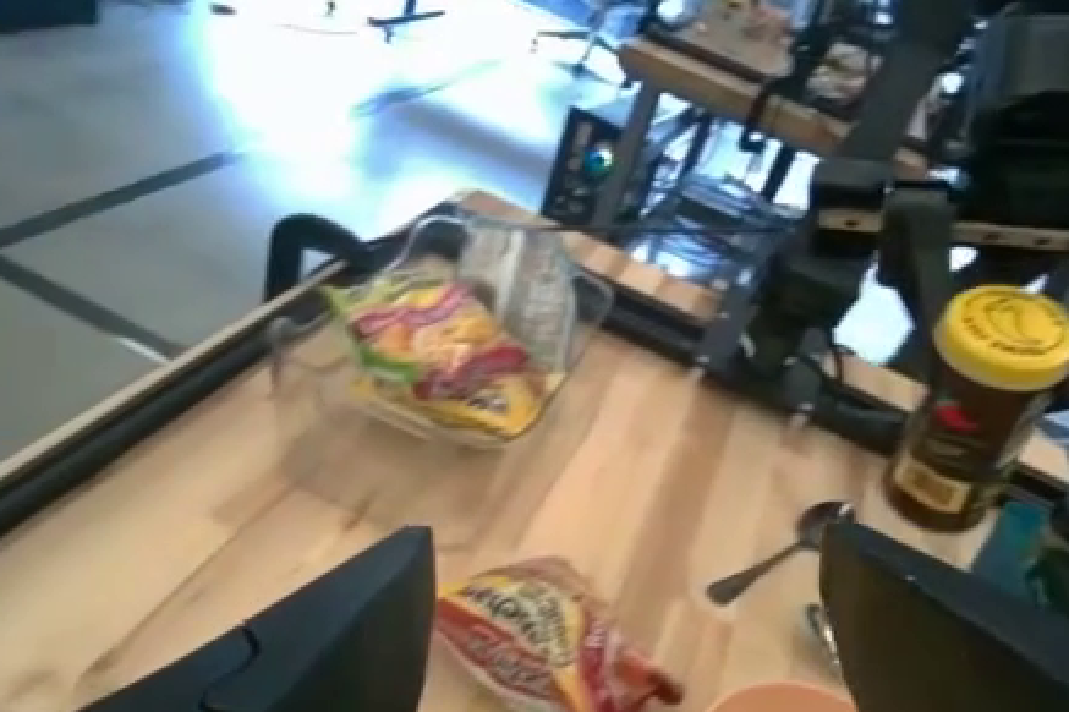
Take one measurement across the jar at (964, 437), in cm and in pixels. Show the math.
Physical span ≈ 11.4 cm
Edges: (924, 528), (1029, 291)
Apparent span = √((1029 − 924)² + (528 − 291)²) = 259 px
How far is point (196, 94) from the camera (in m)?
3.056
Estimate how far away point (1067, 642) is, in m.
0.071
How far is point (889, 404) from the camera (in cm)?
81.4
